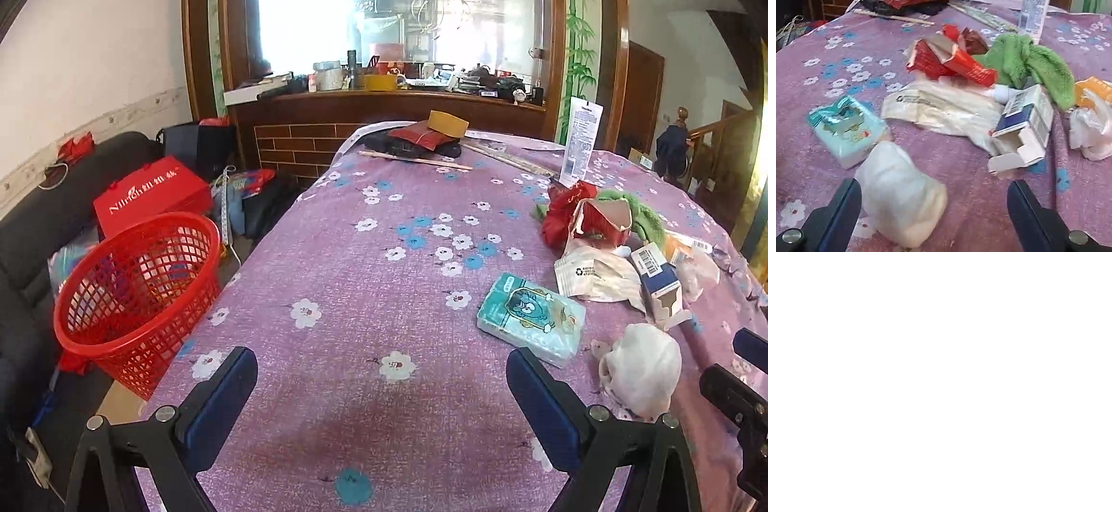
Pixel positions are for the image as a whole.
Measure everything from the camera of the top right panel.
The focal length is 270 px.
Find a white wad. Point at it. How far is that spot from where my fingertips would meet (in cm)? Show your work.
Where the fingertips would meet: pixel (935, 186), depth ~ 12.9 cm
White wad: pixel (901, 195), depth ~ 15.3 cm
Forward = object depth - fingertip depth = 15.3 - 12.9 = 2.4 cm
Right of the fingertips ~ -2.0 cm
Down from the fingertips ~ 1.3 cm
Distance = sqrt(forward**2 + right**2 + down**2) = sqrt(2.4**2 + (-2.0)**2 + 1.3**2) = 3.4 cm
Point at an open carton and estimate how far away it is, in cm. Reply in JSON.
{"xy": [1026, 129], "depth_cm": 20.0}
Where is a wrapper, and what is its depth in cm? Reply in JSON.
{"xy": [939, 107], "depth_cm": 25.4}
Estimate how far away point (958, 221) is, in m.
0.183
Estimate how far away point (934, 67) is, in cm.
26.1
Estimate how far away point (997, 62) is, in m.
0.295
